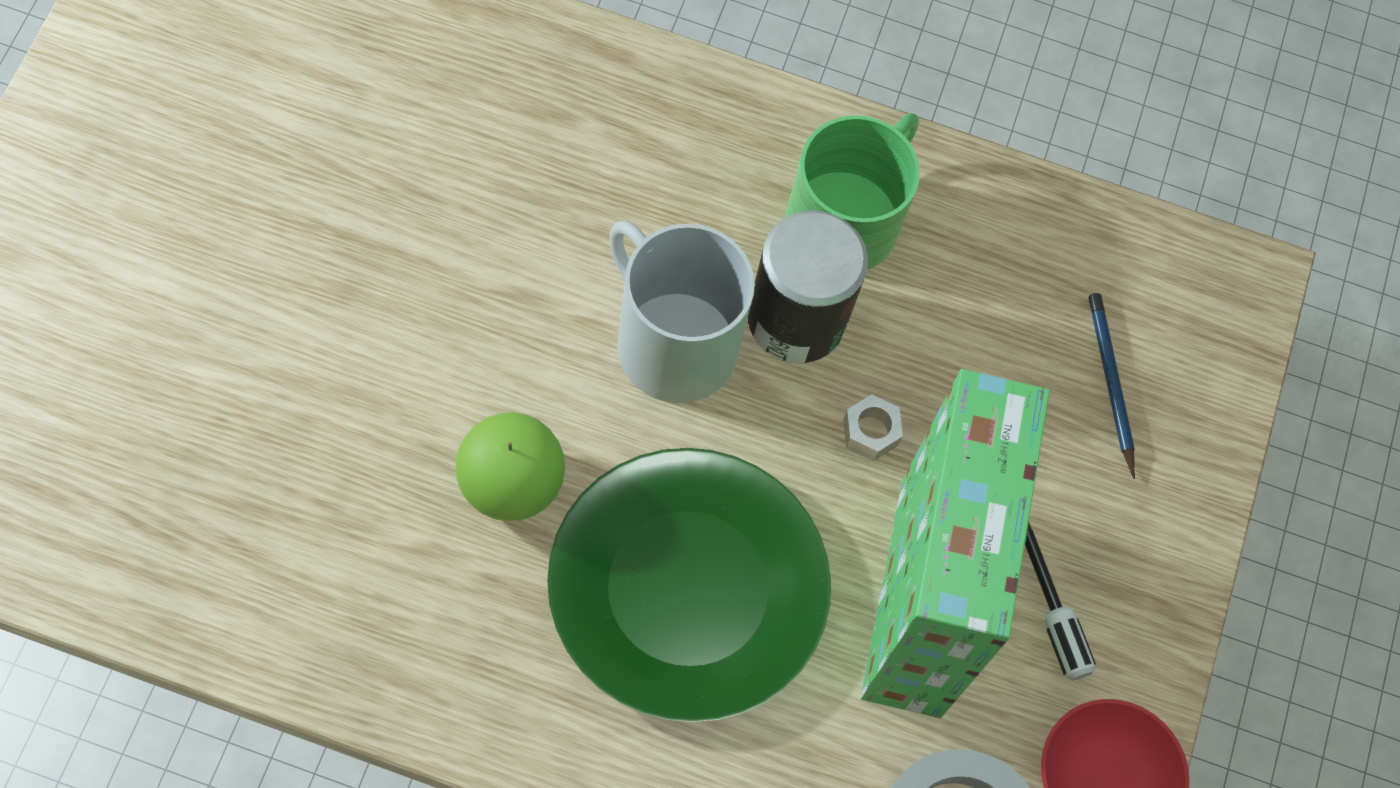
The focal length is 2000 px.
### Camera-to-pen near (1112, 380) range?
1.48 m

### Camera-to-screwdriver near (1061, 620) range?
1.40 m

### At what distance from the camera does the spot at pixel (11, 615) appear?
1.36 m

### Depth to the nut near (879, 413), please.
1.46 m

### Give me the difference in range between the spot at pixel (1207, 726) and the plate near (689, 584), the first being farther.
0.81 m

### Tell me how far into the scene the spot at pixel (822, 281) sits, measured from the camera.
1.38 m

